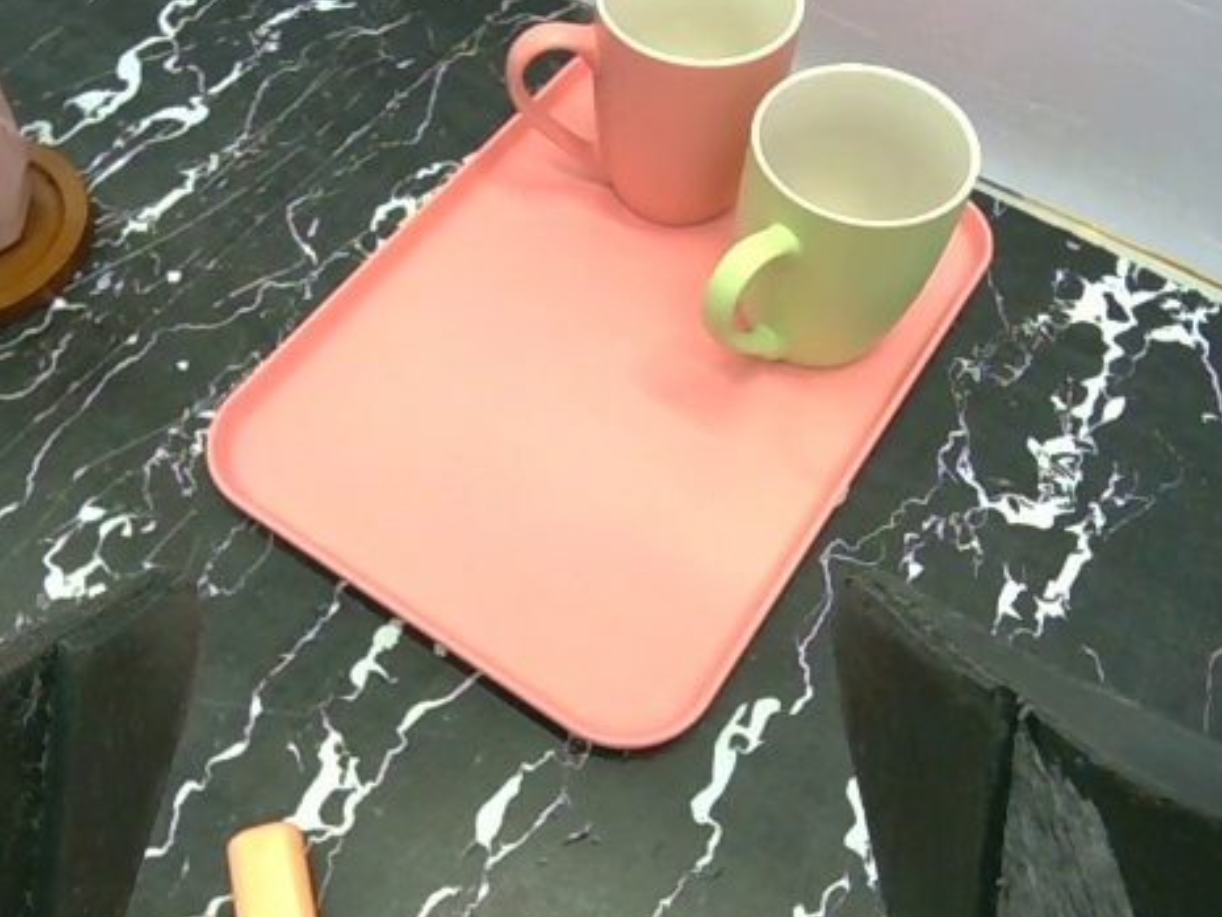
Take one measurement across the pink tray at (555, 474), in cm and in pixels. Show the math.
Real size ≈ 22.1 cm
Opposite edges: (401, 232), (832, 509)
Apparent size = √((832 − 401)² + (509 − 232)²) = 512 px
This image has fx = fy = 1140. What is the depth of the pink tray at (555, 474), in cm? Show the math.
Distance from the camera = focal length × real size / apparent size = 1140 × 22.1 / 512 = 49.2 cm
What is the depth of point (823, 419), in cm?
46.5
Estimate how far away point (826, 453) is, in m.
0.46
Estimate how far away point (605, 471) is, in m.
0.45
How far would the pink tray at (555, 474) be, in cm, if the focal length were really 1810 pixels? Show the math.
Distance from the camera = focal length × real size / apparent size = 1810 × 22.1 / 512 = 78.1 cm
